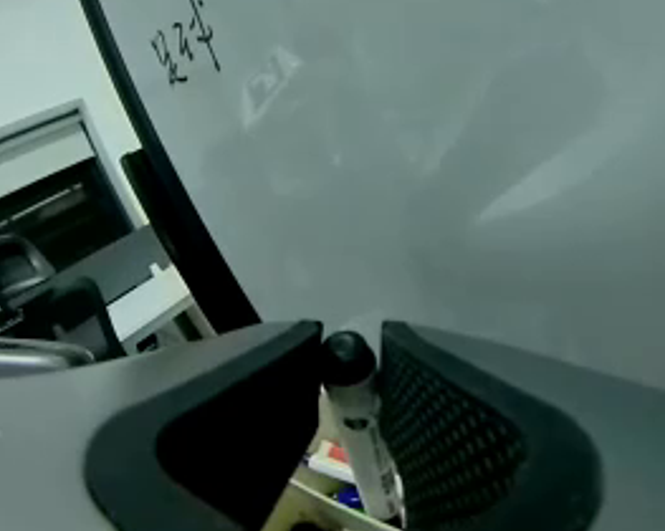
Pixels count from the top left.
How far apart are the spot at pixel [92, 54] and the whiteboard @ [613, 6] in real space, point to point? 249.6 cm
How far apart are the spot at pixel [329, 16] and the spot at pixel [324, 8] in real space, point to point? 0.3 cm
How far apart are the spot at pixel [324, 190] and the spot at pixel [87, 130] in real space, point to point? 235.0 cm
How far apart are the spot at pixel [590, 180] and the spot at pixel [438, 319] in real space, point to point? 7.6 cm
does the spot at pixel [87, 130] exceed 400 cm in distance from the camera no
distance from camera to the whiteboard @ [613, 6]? 5.2 cm
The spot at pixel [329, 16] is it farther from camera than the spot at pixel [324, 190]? no
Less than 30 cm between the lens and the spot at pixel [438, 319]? yes
